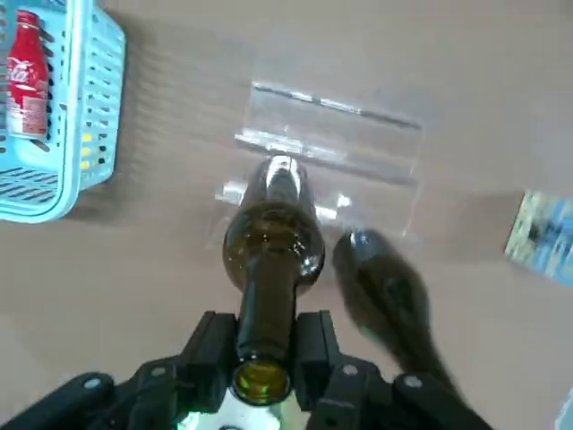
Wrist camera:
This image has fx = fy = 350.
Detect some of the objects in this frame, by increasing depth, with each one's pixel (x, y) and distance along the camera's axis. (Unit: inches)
1. red bottle: [27, 67]; 20.5 in
2. light blue plastic basket: [40, 182]; 21.1 in
3. blue patterned box: [540, 240]; 22.0 in

